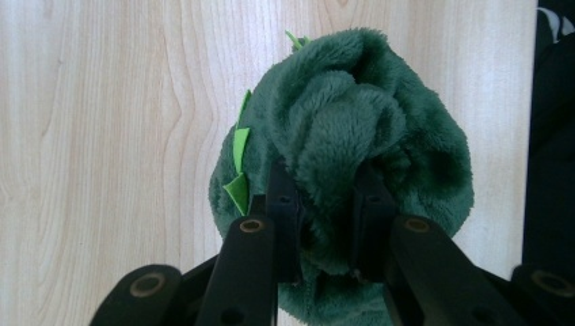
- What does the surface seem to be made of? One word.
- Wood
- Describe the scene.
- A black two-fingered gripper is closed around a fuzzy dark green plush item with bright green pointed pieces along one side. It is over a pale surface with a wood-grain pattern. Something dark is visible along the right edge.
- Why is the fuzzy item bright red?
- The fuzzy item is actually dark green, not red.
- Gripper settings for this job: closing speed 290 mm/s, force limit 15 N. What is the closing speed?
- The closing speed is 290 mm/s.
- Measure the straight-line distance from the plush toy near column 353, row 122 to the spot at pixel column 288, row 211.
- 30 millimetres
